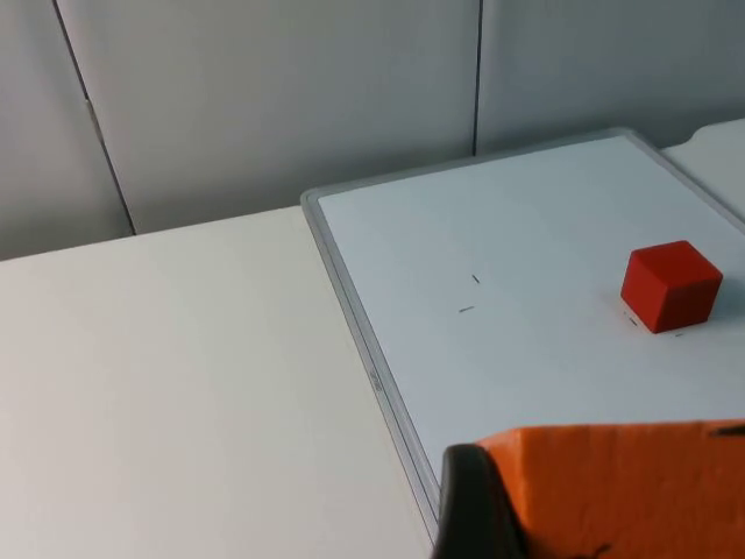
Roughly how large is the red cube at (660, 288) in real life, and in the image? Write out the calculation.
True size ≈ 7.8 cm
Endpoints: (622, 296), (721, 276)
Size in the image = √((721 − 622)² + (296 − 276)²) = 101 px
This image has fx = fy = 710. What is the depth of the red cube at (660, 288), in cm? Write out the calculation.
Depth = focal length × true size ÷ size in the image = 710 × 7.8 ÷ 101 = 54.8 cm
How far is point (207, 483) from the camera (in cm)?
50.1
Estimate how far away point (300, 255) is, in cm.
69.8
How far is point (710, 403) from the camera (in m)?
0.524
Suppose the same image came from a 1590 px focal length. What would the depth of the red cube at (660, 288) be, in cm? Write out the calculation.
Depth = focal length × true size ÷ size in the image = 1590 × 7.8 ÷ 101 = 122.8 cm
